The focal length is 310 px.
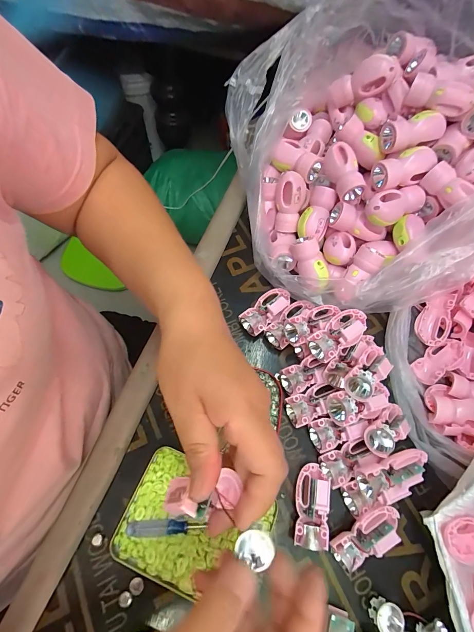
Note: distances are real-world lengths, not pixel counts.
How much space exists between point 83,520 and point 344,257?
0.371m

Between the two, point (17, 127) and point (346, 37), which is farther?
point (346, 37)

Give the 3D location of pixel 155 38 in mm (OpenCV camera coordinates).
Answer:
(-205, -693, 763)

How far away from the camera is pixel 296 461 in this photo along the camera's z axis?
1.013ft

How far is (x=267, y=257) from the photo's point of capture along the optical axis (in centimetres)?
35.8

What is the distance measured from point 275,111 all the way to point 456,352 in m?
0.356

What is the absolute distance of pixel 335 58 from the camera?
1.288ft

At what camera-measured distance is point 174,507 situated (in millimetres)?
209

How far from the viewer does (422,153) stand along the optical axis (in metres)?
0.326

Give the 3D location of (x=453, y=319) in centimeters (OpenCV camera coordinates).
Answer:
(24.9, 0.4, 35.1)

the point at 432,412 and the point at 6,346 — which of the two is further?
the point at 432,412

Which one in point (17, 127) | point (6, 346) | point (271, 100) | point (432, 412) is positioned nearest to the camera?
point (6, 346)

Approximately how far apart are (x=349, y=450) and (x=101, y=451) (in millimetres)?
242

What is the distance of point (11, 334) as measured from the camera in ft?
0.626

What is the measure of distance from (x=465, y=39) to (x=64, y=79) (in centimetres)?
45.9

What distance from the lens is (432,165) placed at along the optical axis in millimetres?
322

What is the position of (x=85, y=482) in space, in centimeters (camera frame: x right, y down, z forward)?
(-14.1, 15.6, 28.6)

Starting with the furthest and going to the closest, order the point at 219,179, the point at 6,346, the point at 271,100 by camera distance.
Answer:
the point at 219,179, the point at 271,100, the point at 6,346

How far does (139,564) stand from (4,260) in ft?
0.870

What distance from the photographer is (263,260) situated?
362mm

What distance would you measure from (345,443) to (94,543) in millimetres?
247

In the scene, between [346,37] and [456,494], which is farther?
[346,37]

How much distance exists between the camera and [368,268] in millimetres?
330
